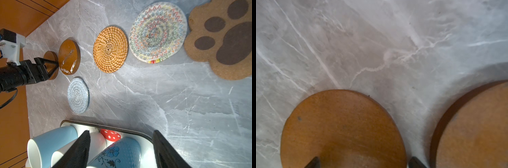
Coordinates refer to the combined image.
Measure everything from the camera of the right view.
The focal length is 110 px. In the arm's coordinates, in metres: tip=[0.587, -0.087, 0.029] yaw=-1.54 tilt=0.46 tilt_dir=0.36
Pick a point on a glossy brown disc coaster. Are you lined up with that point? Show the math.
Glossy brown disc coaster: pixel (343, 125)
Spot straight below the gripper: (364, 165)
Offset right in the picture ≈ -0.016 m
Offset up in the picture ≈ 0.031 m
Picture right, in the arm's axes = (cos(yaw), sin(yaw)) = (cos(-1.54), sin(-1.54)) = (0.031, -1.000)
Picture up, in the arm's axes = (-sin(yaw), cos(yaw)) = (1.000, 0.031)
Move = offset right × picture right + offset up × picture up = -0.016 × (0.031, -1.000) + 0.031 × (1.000, 0.031) = (0.031, 0.017) m
Goal = tip + move = (0.587, -0.087) + (0.031, 0.017) = (0.618, -0.070) m
Length of the move = √(0.031² + 0.017²) = 0.035 m
Lined up (within 0.02 m)? 0.035 ≥ 0.02, so no
